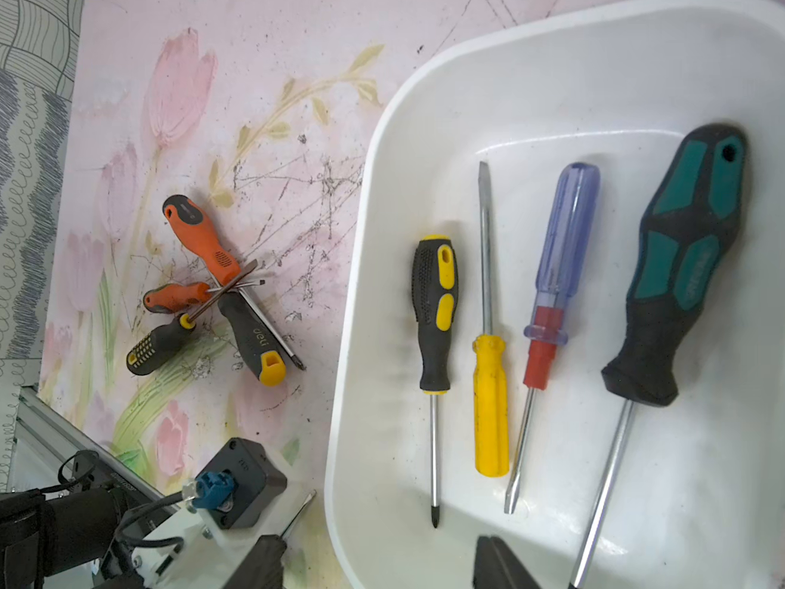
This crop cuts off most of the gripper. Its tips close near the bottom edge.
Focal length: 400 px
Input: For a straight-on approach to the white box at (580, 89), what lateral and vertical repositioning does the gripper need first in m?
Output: Right 0.093 meters, then up 0.099 meters.
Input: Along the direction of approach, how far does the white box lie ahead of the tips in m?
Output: 0.148 meters.
